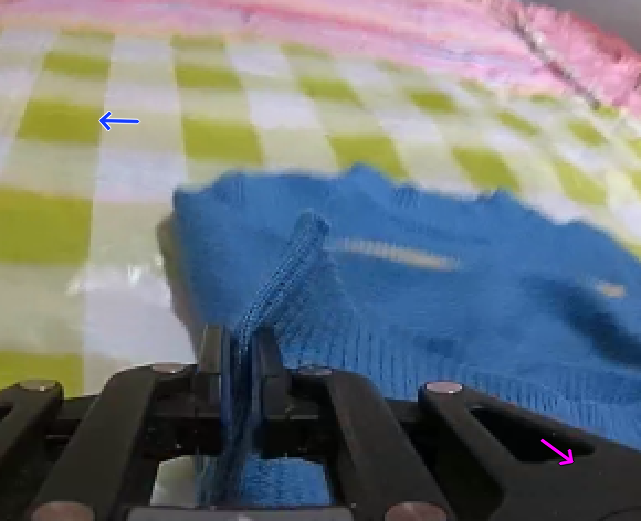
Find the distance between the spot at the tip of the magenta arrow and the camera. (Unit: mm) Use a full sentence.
The depth of the spot at the tip of the magenta arrow is 73 mm.
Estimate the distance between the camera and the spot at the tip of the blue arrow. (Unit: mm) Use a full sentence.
In camera coordinates, the spot at the tip of the blue arrow has a depth of 381 mm.
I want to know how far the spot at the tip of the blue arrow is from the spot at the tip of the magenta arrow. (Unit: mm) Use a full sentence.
The straight-line distance between the spot at the tip of the blue arrow and the spot at the tip of the magenta arrow is 378 mm.
